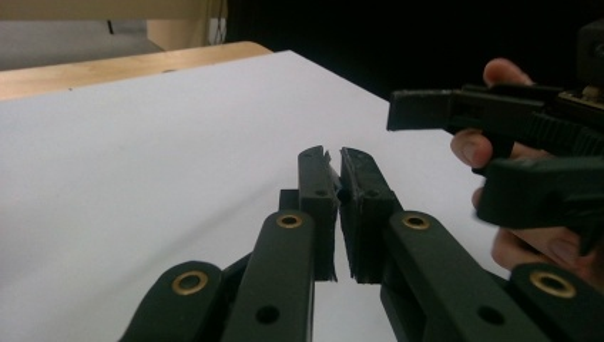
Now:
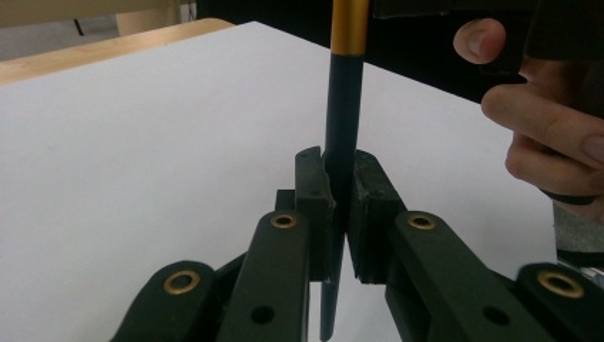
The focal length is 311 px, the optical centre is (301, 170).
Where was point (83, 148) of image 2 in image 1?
[144, 152]
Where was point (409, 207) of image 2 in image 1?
hidden
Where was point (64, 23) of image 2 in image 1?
[98, 22]
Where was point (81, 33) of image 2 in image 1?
[112, 32]
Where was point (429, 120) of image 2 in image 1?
[440, 162]
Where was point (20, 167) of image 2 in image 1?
[94, 162]
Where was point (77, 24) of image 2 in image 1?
[109, 24]
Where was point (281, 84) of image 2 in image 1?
[311, 114]
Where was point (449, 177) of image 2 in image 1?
[455, 216]
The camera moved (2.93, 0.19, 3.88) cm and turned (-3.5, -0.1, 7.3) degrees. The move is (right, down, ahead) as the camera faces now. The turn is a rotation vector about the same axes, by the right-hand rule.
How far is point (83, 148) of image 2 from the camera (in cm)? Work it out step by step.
Match in image 1: (144, 152)
Lens distortion: small
Corrected for the turn = (144, 152) rotated by (3.5, 0.1, -7.3) degrees = (142, 153)
Shift in x = 142 - 83 = 59 px
Pixels from centre = 142 - 301 = -159 px
Depth = (focal length * move right - pixels from centre * move ahead) / shift = (311 * 2.93 - (-159) * 3.88) / 59 = (911.23 - (-616.92)) / 59 = 1528.15 / 59 = 25.9 cm
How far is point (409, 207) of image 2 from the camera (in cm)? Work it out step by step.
Match in image 1: hidden, so can't triangulate
Depth by eye ~ 26.3 cm
